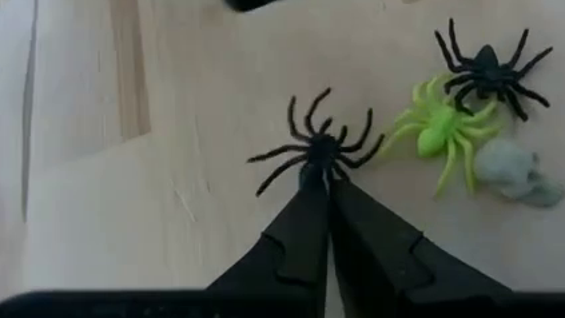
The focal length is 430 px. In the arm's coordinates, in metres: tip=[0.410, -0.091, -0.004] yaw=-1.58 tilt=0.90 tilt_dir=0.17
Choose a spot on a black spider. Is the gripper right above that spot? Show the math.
Black spider: at (490, 78)
Where the gripper would land: (331, 202)
Error right in the picture ≈ 0.045 m
Error up in the picture ≈ 0.028 m
Picture right, in the arm's axes = (cos(yaw), sin(yaw)) = (cos(-1.58), sin(-1.58)) = (-0.009, -1.000)
Picture up, in the arm's axes = (-sin(yaw), cos(yaw)) = (1.000, -0.009)
Move = error right × picture right + error up × picture up = 0.045 × (-0.009, -1.000) + 0.028 × (1.000, -0.009) = (0.028, -0.045) m
Target = tip + move = (0.410, -0.091) + (0.028, -0.045) = (0.438, -0.136) m
Distance to move = √(0.028² + (-0.045)²) = 0.053 m
Lined up (within 0.02 m)? 0.053 ≥ 0.02, so no
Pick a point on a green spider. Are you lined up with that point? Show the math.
Green spider: at (449, 127)
Where the gripper would land: (331, 202)
Error right in the picture ≈ 0.032 m
Error up in the picture ≈ 0.015 m
Picture right, in the arm's axes = (cos(yaw), sin(yaw)) = (cos(-1.58), sin(-1.58)) = (-0.009, -1.000)
Picture up, in the arm's axes = (-sin(yaw), cos(yaw)) = (1.000, -0.009)
Move = error right × picture right + error up × picture up = 0.032 × (-0.009, -1.000) + 0.015 × (1.000, -0.009) = (0.015, -0.032) m
Target = tip + move = (0.410, -0.091) + (0.015, -0.032) = (0.425, -0.123) m
Distance to move = √(0.015² + (-0.032)²) = 0.035 m
Lined up (within 0.02 m)? 0.035 ≥ 0.02, so no
